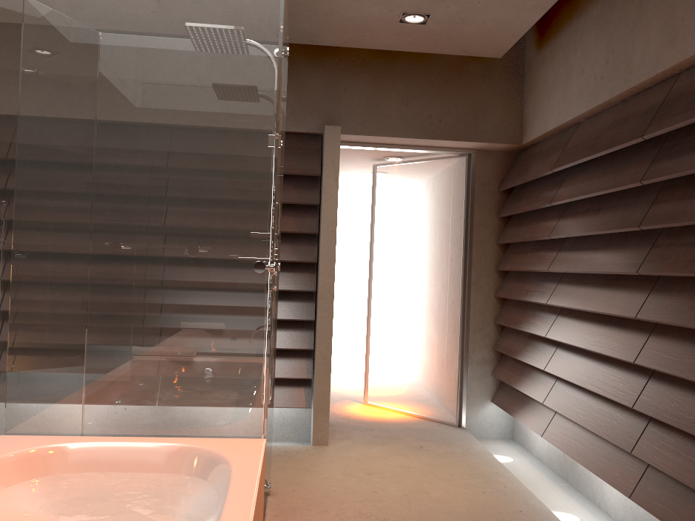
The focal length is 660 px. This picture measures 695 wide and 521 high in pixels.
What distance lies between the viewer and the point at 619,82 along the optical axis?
3.12 metres

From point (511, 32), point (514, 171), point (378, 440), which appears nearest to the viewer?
point (511, 32)

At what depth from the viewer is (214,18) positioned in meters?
2.35

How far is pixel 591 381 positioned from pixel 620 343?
32 centimetres

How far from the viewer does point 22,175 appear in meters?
2.29

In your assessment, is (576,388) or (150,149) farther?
(576,388)

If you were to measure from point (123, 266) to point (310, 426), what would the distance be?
2445mm

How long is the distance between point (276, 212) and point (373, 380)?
10.3 feet

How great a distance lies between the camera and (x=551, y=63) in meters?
3.99

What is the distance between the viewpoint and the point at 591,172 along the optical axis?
3.36 m

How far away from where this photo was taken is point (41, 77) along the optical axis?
7.54 feet

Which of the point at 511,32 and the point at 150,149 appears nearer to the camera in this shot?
the point at 150,149

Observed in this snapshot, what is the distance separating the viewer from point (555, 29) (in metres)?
3.94

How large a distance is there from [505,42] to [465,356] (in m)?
2.14

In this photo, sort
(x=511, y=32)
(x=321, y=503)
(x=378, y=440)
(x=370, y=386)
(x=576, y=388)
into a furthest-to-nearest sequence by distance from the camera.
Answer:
1. (x=370, y=386)
2. (x=378, y=440)
3. (x=511, y=32)
4. (x=576, y=388)
5. (x=321, y=503)

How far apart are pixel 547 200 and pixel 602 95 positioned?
0.71m

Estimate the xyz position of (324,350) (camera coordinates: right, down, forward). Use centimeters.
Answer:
(-14, 56, 410)

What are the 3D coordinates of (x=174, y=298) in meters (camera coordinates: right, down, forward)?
(-0.61, 0.14, 2.33)

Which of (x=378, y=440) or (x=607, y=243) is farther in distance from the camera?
(x=378, y=440)

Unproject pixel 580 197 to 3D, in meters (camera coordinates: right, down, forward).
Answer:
(1.19, -0.32, 3.33)

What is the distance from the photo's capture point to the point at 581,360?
337 centimetres

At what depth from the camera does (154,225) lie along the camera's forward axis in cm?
233

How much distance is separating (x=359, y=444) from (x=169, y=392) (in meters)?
2.08
